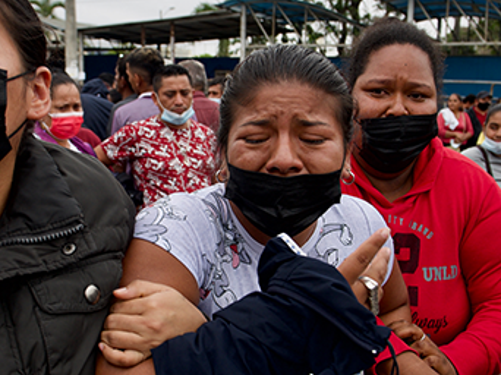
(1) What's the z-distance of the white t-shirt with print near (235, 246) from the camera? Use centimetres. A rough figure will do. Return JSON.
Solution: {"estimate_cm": 77}
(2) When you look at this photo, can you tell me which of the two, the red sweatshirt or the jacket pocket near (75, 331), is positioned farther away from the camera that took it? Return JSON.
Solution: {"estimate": "red sweatshirt"}
